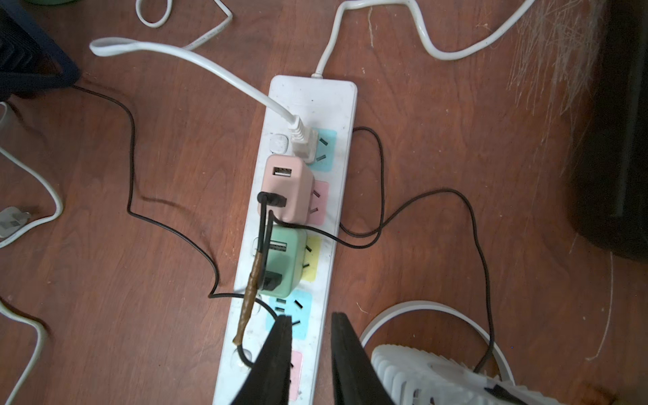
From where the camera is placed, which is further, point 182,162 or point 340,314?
point 182,162

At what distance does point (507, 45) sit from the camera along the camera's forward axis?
8.55 inches

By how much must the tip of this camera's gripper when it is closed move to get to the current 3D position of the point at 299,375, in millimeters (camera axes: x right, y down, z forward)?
(-14, 73, 77)

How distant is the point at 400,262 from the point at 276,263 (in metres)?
0.122

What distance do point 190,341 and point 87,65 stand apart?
304 mm

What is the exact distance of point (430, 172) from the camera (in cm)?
21.2

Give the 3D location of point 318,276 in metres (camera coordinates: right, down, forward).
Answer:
(0.001, 0.055, 0.179)

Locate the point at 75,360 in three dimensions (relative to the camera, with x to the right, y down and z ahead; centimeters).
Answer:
(-23.5, 14.6, 22.1)

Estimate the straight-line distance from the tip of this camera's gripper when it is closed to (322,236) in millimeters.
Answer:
90

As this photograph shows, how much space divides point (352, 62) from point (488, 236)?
0.200 m

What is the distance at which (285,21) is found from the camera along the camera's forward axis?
240 mm

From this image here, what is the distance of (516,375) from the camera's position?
188mm

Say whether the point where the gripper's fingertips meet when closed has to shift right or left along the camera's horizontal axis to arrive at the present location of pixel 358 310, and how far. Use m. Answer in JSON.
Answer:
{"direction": "right", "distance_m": 0.037}

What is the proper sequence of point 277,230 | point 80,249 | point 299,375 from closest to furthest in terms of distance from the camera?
point 277,230, point 299,375, point 80,249

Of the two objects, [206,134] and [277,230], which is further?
[206,134]

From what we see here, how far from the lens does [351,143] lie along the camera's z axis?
221 millimetres

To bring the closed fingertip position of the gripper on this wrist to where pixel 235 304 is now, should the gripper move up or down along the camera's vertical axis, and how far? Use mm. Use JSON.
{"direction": "down", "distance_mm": 31}

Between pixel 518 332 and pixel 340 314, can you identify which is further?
pixel 518 332

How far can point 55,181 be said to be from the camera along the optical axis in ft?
0.801

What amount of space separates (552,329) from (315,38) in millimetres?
328

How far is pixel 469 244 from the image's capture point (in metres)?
0.202

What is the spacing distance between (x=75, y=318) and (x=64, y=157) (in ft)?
0.521

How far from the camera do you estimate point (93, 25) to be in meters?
0.262

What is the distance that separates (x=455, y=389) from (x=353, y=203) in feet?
0.453

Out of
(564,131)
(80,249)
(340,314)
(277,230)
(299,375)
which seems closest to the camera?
(340,314)

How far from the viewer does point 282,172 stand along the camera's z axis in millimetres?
145

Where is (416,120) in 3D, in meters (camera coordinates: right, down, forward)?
(0.096, -0.072, 0.218)
